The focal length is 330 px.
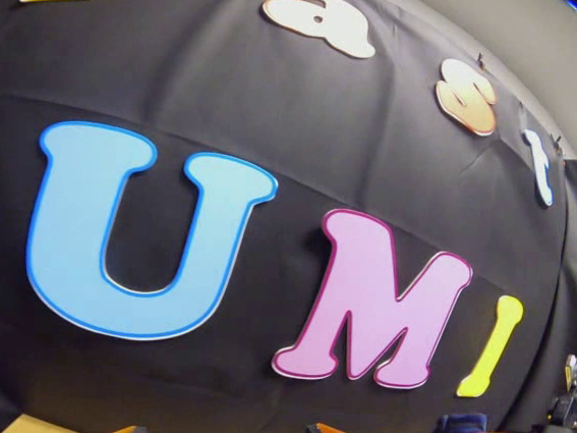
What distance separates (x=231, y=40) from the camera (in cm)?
43.1

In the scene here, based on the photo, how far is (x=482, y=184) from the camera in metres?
0.619

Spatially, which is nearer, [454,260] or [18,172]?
[18,172]

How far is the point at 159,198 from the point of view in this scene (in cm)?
39.7

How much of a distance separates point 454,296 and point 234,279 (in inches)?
17.10

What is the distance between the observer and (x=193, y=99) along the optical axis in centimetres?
41.3

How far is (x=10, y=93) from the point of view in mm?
335

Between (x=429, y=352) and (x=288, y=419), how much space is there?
0.312 m

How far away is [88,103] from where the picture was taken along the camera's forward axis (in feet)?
1.240

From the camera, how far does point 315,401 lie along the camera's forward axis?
482mm

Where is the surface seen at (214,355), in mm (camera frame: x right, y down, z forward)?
(-106, 229, 426)

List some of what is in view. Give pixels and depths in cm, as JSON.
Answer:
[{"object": "black cloth wall", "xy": [211, 63], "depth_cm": 42.0}]

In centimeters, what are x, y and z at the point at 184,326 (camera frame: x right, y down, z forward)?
(-14.1, 16.9, 40.4)

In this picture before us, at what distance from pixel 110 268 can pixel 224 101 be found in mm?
303

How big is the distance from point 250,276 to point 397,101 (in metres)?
0.439

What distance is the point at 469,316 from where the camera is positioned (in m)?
0.594

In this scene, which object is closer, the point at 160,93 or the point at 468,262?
the point at 160,93
